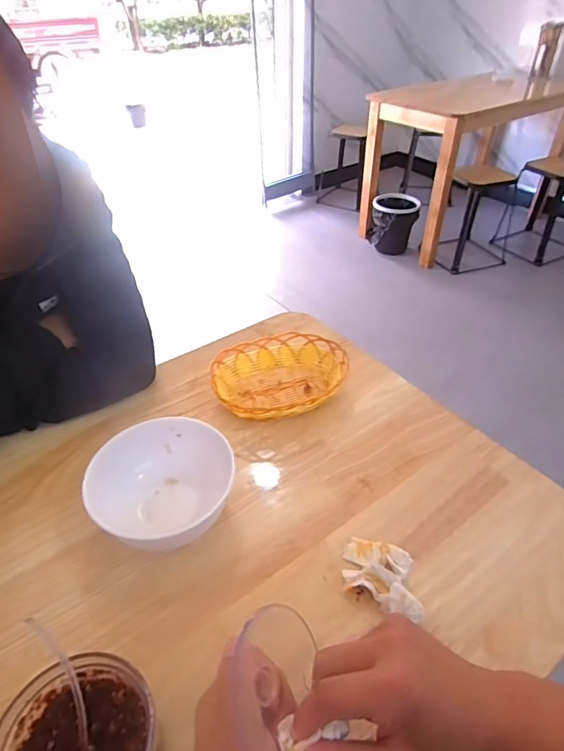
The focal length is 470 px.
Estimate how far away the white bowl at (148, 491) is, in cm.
49.8
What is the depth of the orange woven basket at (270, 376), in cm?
64.4
